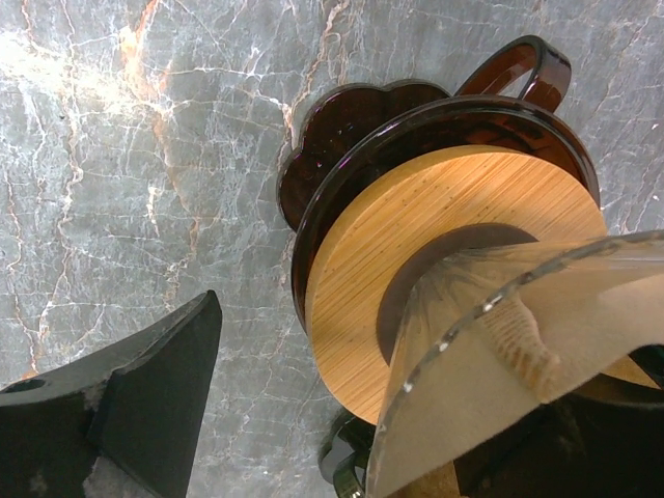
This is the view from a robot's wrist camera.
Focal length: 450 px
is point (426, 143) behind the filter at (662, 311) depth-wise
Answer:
yes
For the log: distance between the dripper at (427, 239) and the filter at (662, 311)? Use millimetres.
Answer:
58 mm
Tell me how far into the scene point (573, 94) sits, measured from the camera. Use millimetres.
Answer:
220 mm
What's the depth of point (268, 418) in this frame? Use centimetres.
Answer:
27.8 cm
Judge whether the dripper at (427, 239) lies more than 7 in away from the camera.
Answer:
no
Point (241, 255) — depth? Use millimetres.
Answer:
221 mm
